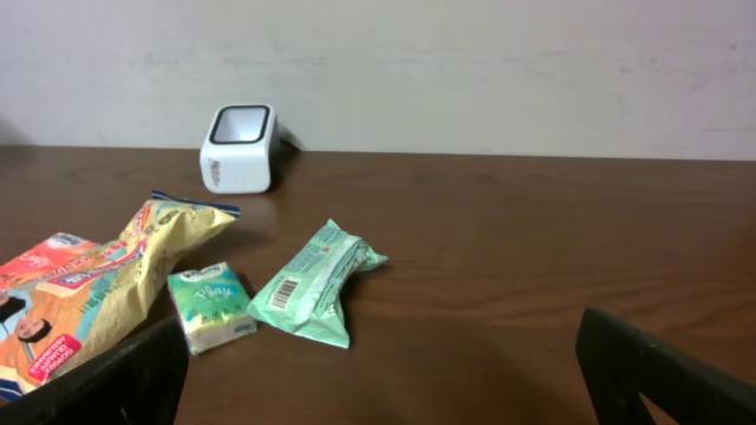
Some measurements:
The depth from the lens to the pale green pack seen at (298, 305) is 291 mm.
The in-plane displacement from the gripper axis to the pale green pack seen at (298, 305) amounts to 59 mm to the left and 115 mm down.
